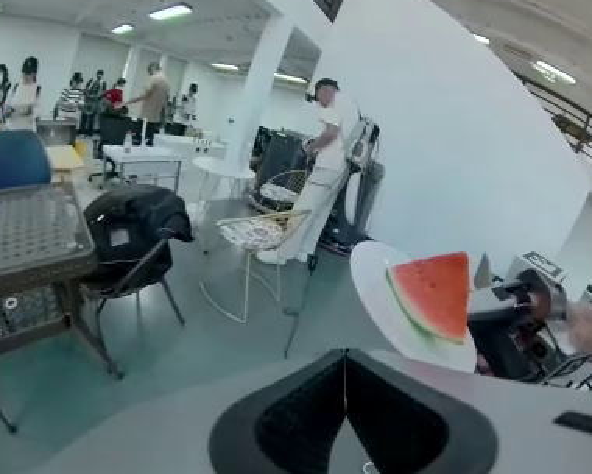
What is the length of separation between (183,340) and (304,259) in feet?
4.20

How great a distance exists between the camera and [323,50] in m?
3.00

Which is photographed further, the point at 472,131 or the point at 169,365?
the point at 472,131

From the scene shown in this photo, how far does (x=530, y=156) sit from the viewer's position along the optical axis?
73.28 inches

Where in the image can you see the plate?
(379, 292)

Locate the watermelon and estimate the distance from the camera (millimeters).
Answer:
[436, 295], 164 millimeters

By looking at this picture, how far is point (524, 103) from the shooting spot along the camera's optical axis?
69.31 inches

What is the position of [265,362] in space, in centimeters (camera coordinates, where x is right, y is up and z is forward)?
(-17.3, -65.2, 116.1)

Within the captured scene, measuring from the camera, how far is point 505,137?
1.99 m

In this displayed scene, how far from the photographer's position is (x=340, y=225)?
2451 mm

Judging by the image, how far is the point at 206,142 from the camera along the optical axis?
4.90 meters

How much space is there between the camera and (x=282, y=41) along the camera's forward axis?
242.9cm

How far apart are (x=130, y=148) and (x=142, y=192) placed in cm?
137.6

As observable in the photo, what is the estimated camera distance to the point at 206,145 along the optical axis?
4.92m

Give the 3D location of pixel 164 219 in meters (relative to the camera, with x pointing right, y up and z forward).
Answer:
(-0.522, 0.069, 0.899)

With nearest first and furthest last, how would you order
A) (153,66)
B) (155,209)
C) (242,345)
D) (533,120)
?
(155,209)
(242,345)
(533,120)
(153,66)

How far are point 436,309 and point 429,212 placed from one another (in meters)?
2.94

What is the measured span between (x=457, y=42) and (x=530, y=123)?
1.39m

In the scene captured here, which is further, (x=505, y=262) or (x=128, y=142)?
(x=505, y=262)
